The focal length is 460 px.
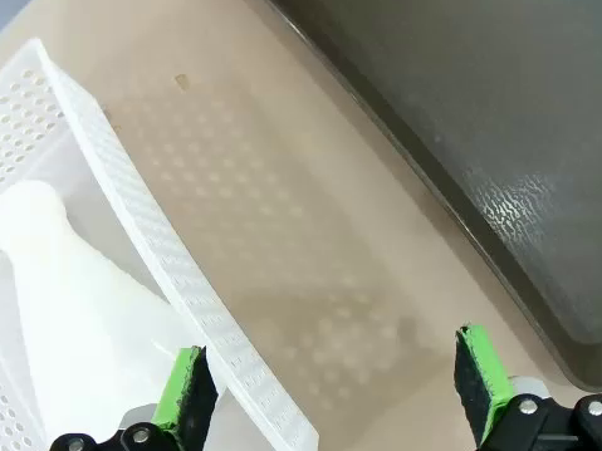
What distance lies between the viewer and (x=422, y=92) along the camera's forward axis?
250 millimetres

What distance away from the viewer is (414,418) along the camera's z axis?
0.236 meters

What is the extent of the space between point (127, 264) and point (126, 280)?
0.043ft

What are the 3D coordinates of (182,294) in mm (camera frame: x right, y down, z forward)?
(-53, 31, 198)

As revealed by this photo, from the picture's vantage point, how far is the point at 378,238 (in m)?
0.250

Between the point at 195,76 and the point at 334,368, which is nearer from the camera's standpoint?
the point at 334,368

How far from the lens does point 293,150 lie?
0.865 ft

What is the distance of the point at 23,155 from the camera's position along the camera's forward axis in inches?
11.20

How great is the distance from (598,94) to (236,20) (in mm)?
238

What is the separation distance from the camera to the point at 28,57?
8.79 inches

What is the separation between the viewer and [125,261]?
27.3cm

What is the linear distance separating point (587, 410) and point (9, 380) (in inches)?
14.05

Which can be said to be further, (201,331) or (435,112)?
(435,112)

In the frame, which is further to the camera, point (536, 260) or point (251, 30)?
point (251, 30)

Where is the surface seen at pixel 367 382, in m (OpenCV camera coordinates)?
(0.037, 0.088, 0.243)

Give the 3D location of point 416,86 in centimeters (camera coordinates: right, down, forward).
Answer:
(6.7, -8.1, 25.1)

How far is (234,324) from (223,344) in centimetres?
5.2

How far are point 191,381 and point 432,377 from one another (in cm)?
16.1

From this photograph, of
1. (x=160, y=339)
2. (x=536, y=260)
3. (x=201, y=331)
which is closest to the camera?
(x=201, y=331)

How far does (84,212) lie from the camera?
283mm

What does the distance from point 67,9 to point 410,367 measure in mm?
369

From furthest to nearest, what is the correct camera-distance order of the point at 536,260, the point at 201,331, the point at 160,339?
the point at 160,339, the point at 536,260, the point at 201,331

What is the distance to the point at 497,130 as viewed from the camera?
0.241m
